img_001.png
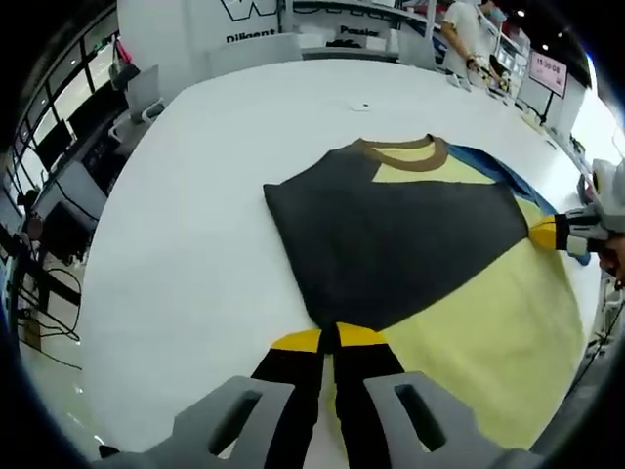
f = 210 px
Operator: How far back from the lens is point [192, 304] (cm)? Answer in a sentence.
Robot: From the lens, point [192, 304] is about 13.4 centimeters away.
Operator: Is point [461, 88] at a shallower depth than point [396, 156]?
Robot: no
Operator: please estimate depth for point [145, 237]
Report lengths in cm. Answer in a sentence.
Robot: From where the picture was taken, point [145, 237] is about 16.8 centimeters away.
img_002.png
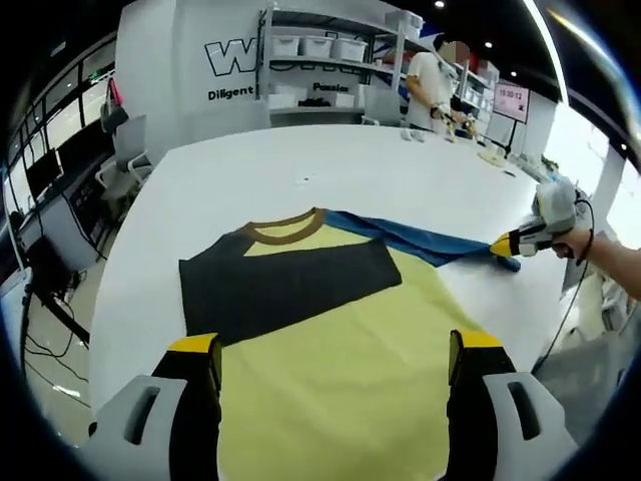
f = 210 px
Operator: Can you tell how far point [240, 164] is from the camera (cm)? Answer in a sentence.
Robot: Measured from the camera, point [240, 164] is 55.1 centimeters away.
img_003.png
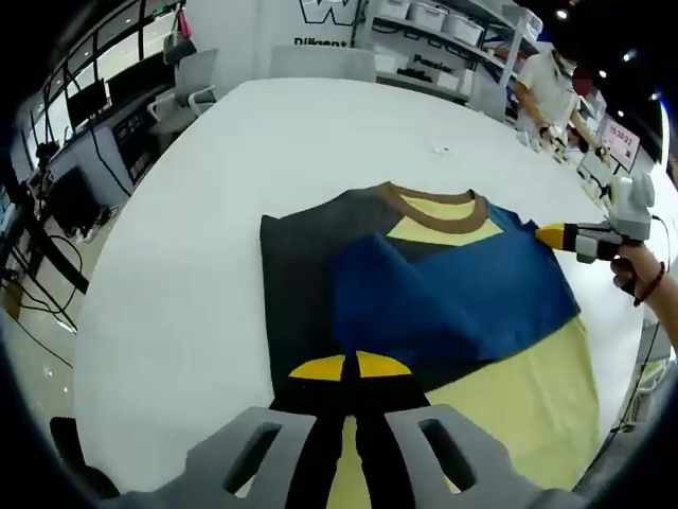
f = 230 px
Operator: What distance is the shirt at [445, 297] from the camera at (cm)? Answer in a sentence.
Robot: The shirt at [445, 297] has a depth from the camera of 15.3 centimeters.
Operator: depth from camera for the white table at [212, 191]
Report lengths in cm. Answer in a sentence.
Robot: As far as I can tell, the white table at [212, 191] is 20.4 centimeters from the camera.
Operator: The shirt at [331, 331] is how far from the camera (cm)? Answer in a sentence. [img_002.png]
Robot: The camera sees the shirt at [331, 331] at a depth of 22.5 centimeters.
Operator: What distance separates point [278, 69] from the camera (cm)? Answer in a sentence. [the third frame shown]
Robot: From where the picture was taken, point [278, 69] is about 63.5 centimeters away.
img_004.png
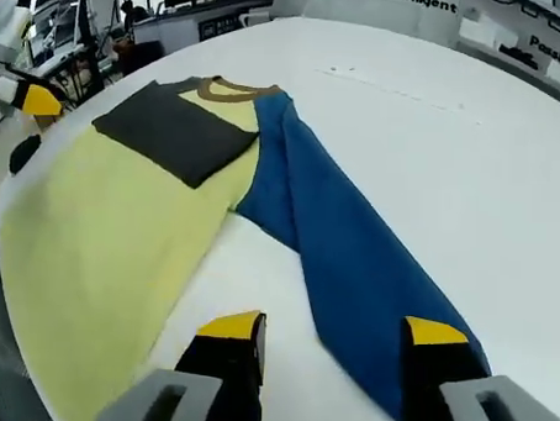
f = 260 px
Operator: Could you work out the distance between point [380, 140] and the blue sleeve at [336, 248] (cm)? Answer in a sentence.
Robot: The direct distance between point [380, 140] and the blue sleeve at [336, 248] works out to 15.2 centimeters.
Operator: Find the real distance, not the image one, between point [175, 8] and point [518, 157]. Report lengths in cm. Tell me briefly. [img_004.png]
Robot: Straight-line distance, point [175, 8] to point [518, 157]: 309.1 centimeters.
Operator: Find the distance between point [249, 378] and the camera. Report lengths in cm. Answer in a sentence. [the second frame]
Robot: The estimated depth of point [249, 378] from the camera is 17.5 centimeters.
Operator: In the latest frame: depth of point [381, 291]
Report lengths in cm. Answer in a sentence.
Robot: The range from the camera to point [381, 291] is 14.8 centimeters.
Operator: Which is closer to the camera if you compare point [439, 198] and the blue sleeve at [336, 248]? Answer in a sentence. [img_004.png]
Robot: Between the blue sleeve at [336, 248] and point [439, 198], the nearer to the camera turns out to be the blue sleeve at [336, 248].
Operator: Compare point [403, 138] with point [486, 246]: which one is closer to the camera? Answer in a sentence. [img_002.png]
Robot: Between point [403, 138] and point [486, 246], the lens is nearest to point [486, 246].
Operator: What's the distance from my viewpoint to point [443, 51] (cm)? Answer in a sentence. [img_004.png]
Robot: The camera is separated from point [443, 51] by 59.2 centimeters.
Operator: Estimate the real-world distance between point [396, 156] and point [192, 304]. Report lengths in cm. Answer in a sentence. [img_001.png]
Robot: Going straight from point [396, 156] to point [192, 304] covers 25.5 centimeters.
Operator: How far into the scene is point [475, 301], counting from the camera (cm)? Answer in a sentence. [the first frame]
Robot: The camera sees point [475, 301] at a depth of 12.6 centimeters.
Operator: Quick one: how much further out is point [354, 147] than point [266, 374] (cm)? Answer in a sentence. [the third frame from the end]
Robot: Compared with point [266, 374], point [354, 147] is farther from the lens by 53.2 centimeters.
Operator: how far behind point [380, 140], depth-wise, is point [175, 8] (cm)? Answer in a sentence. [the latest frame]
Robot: From the camera, point [175, 8] is more distant than point [380, 140] by 173.1 centimeters.
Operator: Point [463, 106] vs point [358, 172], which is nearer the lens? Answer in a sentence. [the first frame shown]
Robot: Of point [463, 106] and point [358, 172], the camera is closer to point [358, 172].
